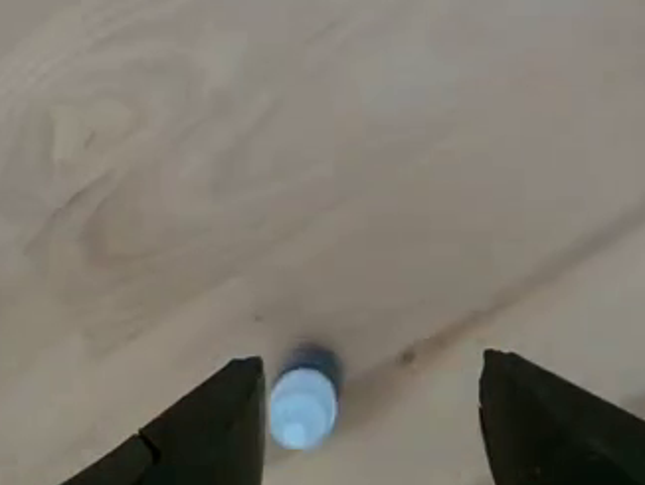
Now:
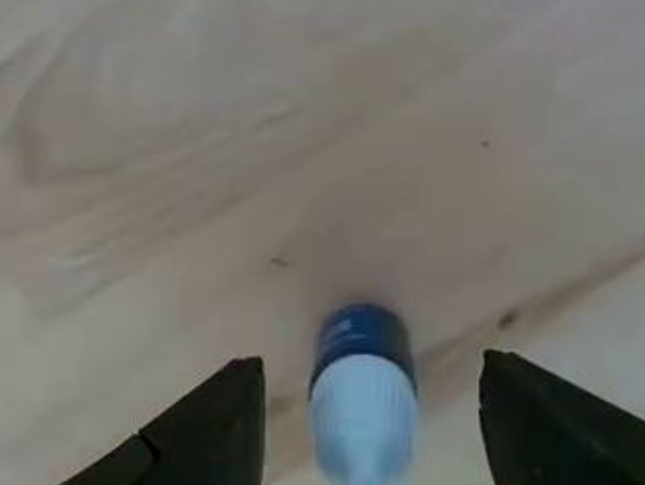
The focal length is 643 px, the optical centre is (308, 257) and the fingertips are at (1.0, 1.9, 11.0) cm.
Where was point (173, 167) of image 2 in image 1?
[188, 253]
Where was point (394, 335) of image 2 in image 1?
[331, 367]
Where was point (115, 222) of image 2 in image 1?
[147, 291]
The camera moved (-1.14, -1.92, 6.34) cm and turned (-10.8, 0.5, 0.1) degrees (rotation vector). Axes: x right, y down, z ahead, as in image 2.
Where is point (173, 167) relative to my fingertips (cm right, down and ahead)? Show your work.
Match in image 1: (188, 253)
Lens distortion: small
With the camera's turn undone = (188, 253) rotated by (10.8, -0.5, -0.1) degrees = (180, 130)
Shift in y = 130 − 167 = -37 px
Pixels from centre = 130 − 257 = -127 px
Depth = (focal length × move down − pixels from centre × move ahead) / shift = (643 × (-1.92) − (-127) × 6.34) / (-37) = (-1234.56 − (-805.18)) / (-37) = -429.38 / (-37) = 11.6 cm
Right of the camera = (x − centre x) × depth / focal length = (173 − 308) × 11.6 / 643 = -2.4 cm
Down from the camera = (y − centre y) × depth / focal length = (167 − 257) × 11.6 / 643 = -1.6 cm
Offset = (right, down, depth) − fingertips = (-2.4, -1.6, 11.6) − (1.0, 1.9, 11.0) = (-3.4, -3.5, 0.6) cm
Between the fingers? no
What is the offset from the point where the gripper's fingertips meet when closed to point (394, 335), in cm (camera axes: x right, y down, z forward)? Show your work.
Match in image 1: (331, 367)
Lens distortion: small
With the camera's turn undone = (331, 367) rotated by (10.8, -0.5, -0.1) degrees = (325, 245)
Shift in y = 245 − 335 = -90 px
Pixels from centre = 245 − 257 = -12 px
Depth = (focal length × move down − pixels from centre × move ahead) / shift = (643 × (-1.92) − (-12) × 6.34) / (-90) = (-1234.56 − (-76.08)) / (-90) = -1158.48 / (-90) = 12.9 cm
Right of the camera = (x − centre x) × depth / focal length = (394 − 308) × 12.9 / 643 = 1.7 cm
Down from the camera = (y − centre y) × depth / focal length = (335 − 257) × 12.9 / 643 = 1.6 cm
Offset = (right, down, depth) − fingertips = (1.7, 1.6, 12.9) − (1.0, 1.9, 11.0) = (0.7, -0.3, 1.9) cm
Between the fingers? no
